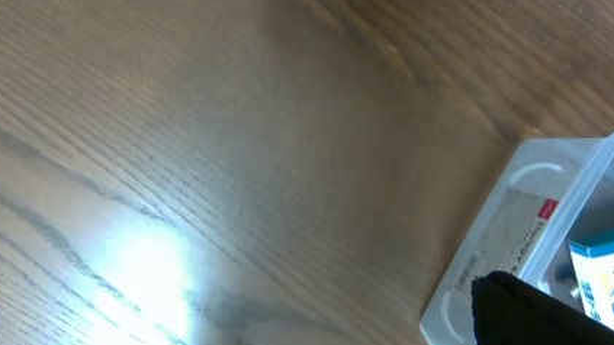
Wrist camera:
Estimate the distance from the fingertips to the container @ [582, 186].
approximately 9.1 in
